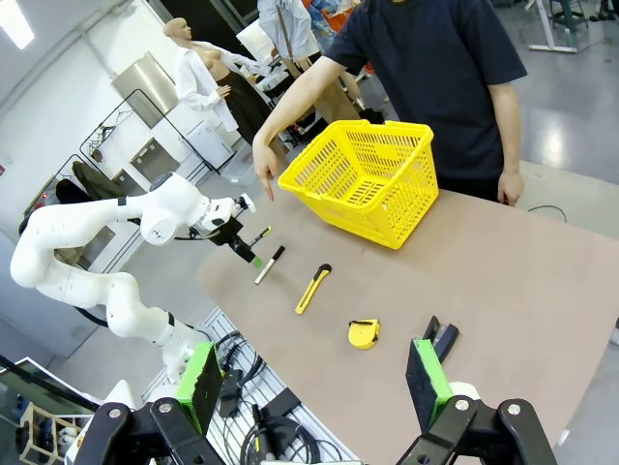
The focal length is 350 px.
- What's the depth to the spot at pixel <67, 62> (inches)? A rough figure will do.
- The spot at pixel <67, 62> sits about 122 in away.
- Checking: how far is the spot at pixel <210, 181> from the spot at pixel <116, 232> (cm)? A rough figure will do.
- Straight line: 142 cm.
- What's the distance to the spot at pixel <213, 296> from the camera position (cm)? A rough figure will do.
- That's 108 cm.
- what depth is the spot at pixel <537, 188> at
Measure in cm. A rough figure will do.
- Looks like 166 cm.
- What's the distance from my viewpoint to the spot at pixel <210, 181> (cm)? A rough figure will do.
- It's 419 cm away.
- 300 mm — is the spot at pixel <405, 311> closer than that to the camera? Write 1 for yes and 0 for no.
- 0
